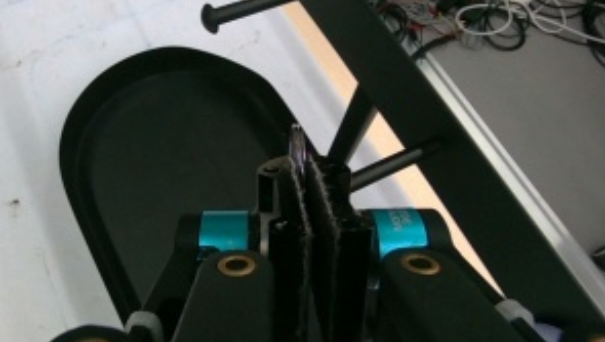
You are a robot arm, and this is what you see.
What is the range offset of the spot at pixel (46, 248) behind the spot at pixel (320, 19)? 0.117 m
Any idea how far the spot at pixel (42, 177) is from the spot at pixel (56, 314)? 0.094 m
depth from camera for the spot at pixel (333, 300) 0.083 m
